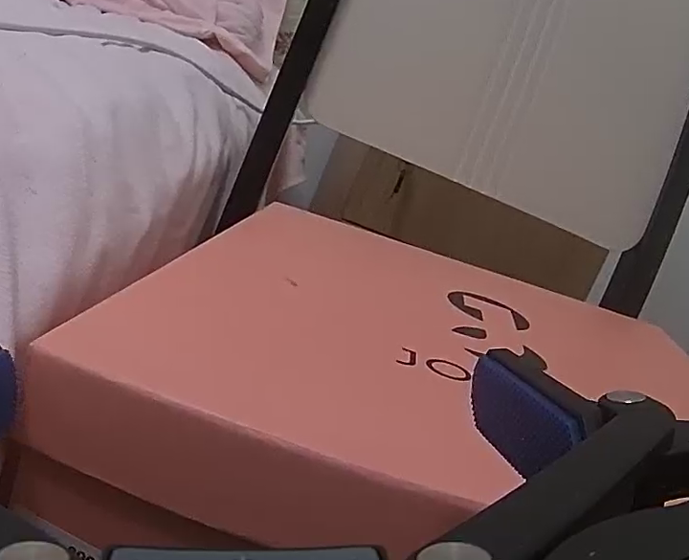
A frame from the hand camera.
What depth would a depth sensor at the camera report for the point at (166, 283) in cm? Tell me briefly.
The camera depth at the point at (166, 283) is 27.4 cm.

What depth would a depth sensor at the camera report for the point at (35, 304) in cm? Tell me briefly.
The camera depth at the point at (35, 304) is 20.8 cm.

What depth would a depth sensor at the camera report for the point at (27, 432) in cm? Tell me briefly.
The camera depth at the point at (27, 432) is 19.5 cm.

